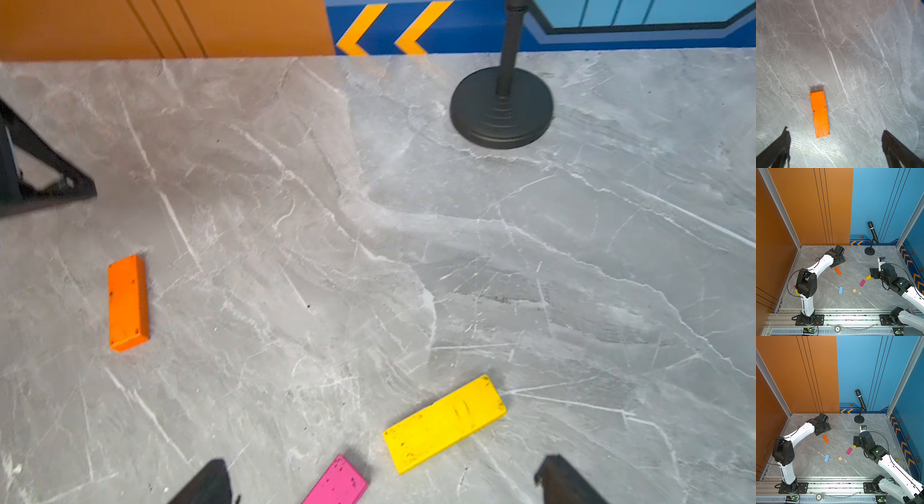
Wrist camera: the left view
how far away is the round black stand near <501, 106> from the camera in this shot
438 mm
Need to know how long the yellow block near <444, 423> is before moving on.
90 mm
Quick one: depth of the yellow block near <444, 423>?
290 mm
